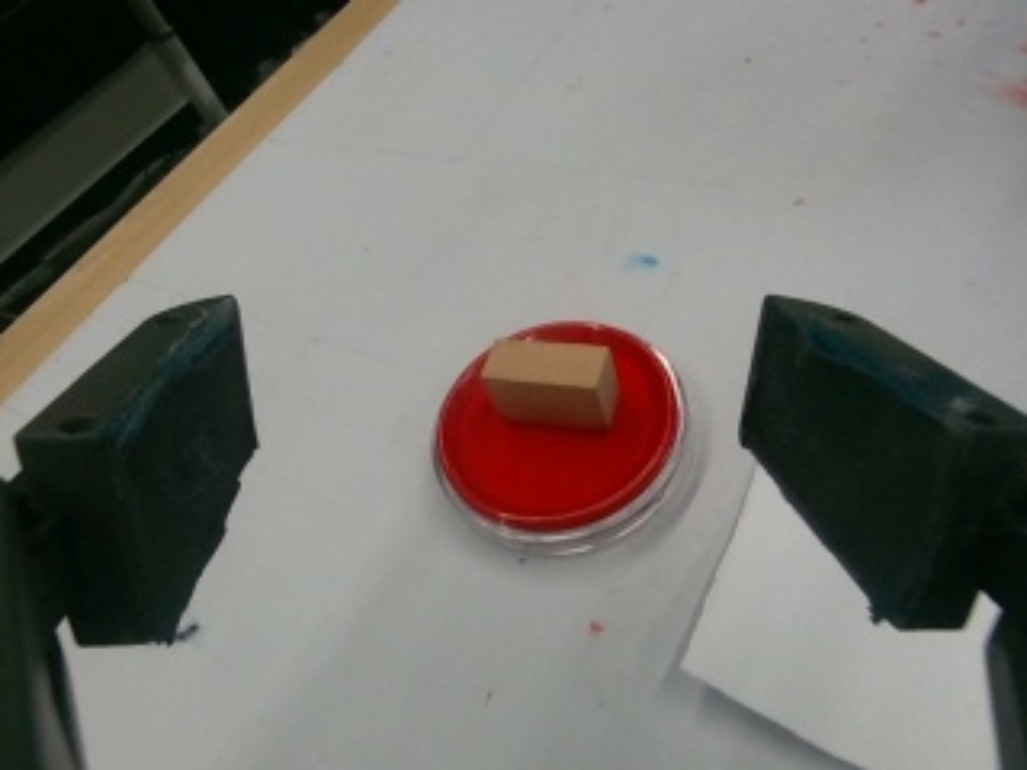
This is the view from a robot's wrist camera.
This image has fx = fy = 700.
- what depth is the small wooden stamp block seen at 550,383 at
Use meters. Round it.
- approximately 0.19 meters
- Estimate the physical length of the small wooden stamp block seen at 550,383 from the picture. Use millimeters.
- approximately 39 millimeters
